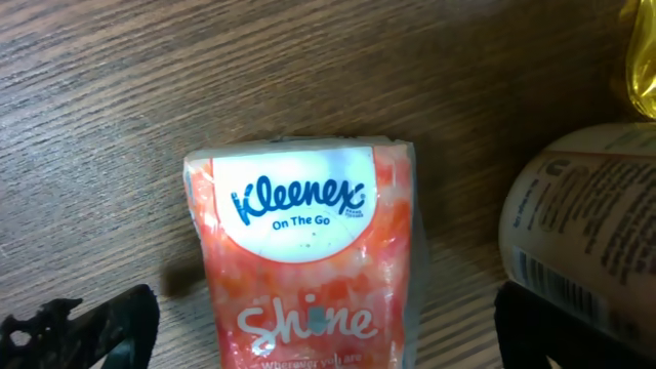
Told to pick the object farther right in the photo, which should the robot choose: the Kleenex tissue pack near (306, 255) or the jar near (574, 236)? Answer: The jar
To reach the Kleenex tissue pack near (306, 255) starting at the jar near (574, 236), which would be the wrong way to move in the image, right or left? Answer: Right
